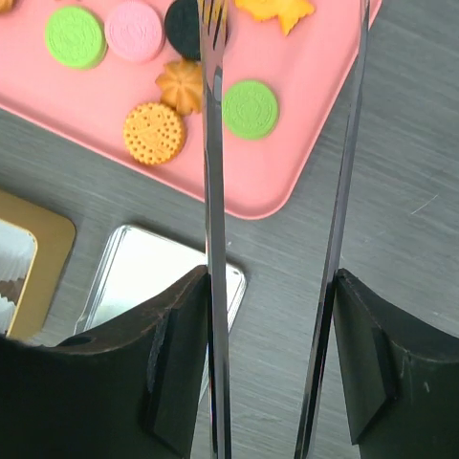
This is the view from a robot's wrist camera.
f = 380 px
Input: Which half of the frame is the worse place to drop a tool that must not touch the part of the pink tray at (81, 105), left or right?
Output: Left.
Input: Which way should I slide the picture under the crop box to centre the orange cookie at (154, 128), left or right?
Output: Right.
Input: A puck slides from the orange cookie horizontally toward the right border of the image. Will it go over the image's central vertical line?
Output: Yes.
